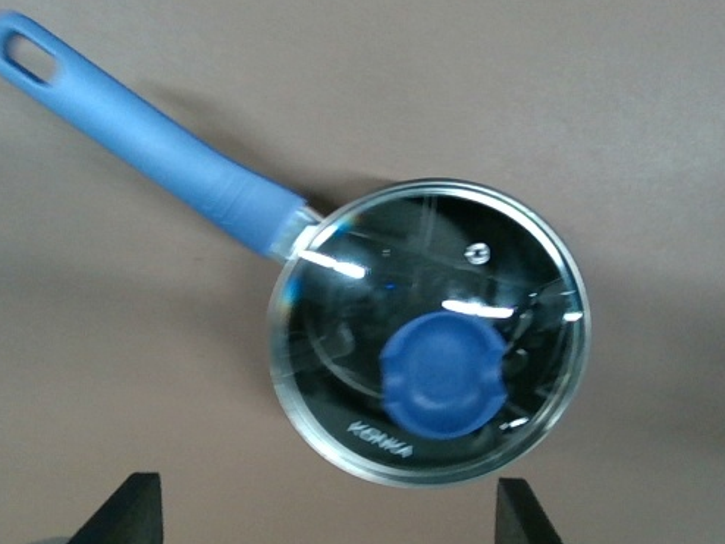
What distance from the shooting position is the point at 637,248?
383 millimetres

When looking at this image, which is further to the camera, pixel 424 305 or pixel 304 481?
pixel 304 481

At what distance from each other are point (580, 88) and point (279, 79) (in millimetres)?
190

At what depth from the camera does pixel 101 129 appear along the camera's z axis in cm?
25.9

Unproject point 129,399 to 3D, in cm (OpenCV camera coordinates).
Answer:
(-16.0, 8.8, 38.8)

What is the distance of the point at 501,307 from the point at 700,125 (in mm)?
198

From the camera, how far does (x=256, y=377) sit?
388mm

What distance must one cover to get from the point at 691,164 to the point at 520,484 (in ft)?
1.045

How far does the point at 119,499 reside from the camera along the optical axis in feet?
0.428

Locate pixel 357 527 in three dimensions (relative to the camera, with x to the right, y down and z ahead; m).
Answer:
(-0.004, 0.188, 0.410)

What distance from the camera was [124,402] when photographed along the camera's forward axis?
0.388 meters

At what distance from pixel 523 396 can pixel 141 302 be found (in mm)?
249

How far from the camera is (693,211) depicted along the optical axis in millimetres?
380

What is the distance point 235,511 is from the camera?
1.325ft

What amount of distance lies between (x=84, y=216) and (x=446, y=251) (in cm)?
23.4

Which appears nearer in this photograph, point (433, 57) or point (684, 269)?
point (433, 57)

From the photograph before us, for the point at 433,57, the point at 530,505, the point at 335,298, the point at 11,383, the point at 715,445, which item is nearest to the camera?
the point at 530,505

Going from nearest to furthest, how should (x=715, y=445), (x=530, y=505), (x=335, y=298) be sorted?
(x=530, y=505), (x=335, y=298), (x=715, y=445)

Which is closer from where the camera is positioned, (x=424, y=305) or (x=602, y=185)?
(x=424, y=305)

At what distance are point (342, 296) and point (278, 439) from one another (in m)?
0.151

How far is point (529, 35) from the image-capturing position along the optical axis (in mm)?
358

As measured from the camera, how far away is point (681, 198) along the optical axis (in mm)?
378

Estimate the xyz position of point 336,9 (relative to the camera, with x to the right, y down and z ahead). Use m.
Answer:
(-0.016, -0.160, 0.352)
